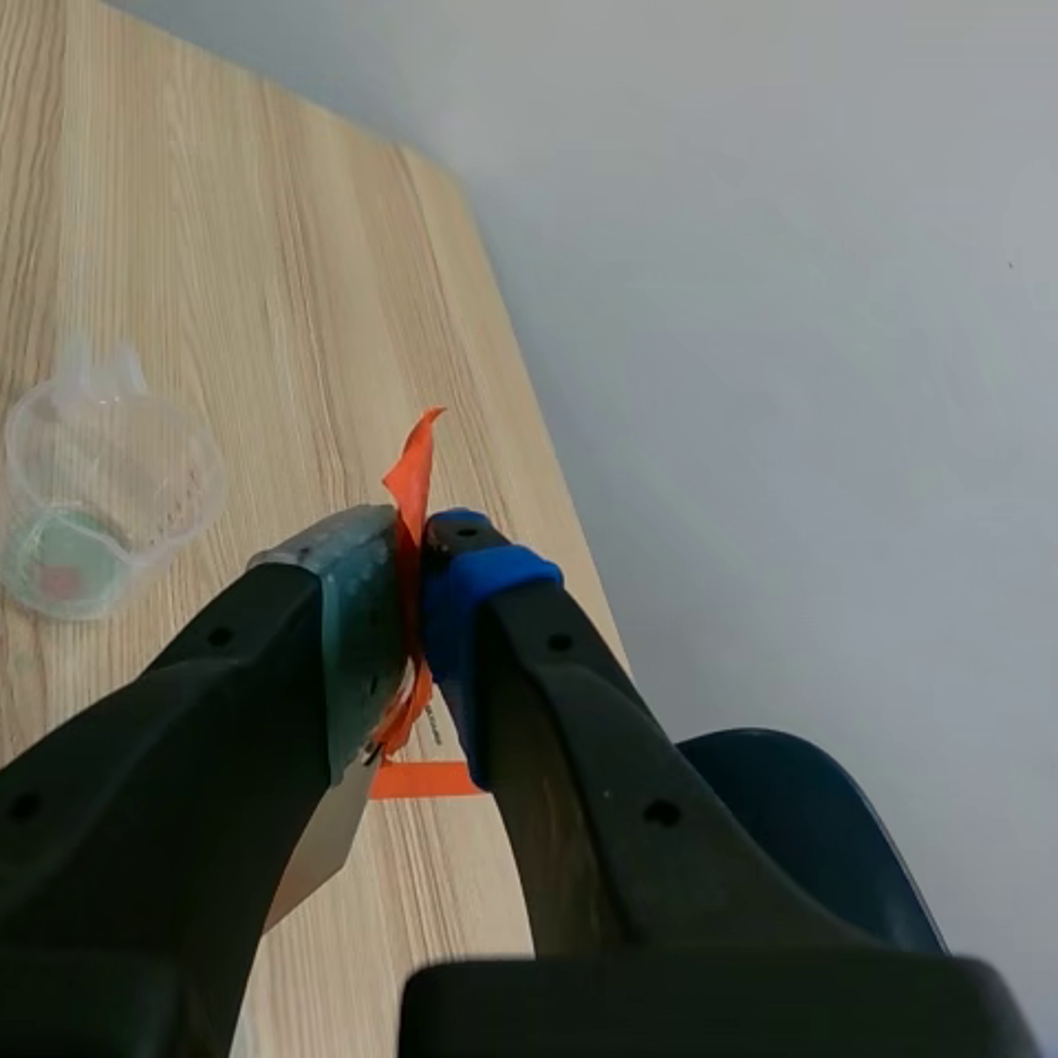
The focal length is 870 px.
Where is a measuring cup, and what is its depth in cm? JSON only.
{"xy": [115, 474], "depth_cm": 43.5}
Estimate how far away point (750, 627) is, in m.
1.164
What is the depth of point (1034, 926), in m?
1.377
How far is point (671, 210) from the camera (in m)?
0.875
